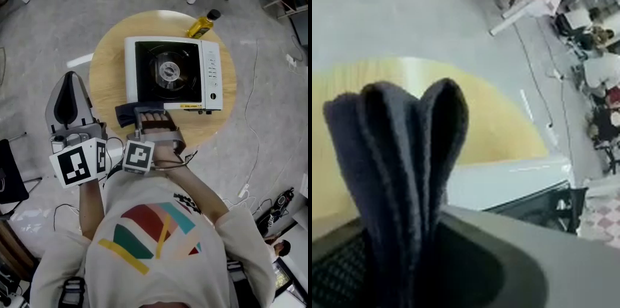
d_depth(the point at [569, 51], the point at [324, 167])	3.5 metres
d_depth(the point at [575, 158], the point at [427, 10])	1.3 metres
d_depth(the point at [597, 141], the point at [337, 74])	3.2 metres
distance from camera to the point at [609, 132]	3.1 metres
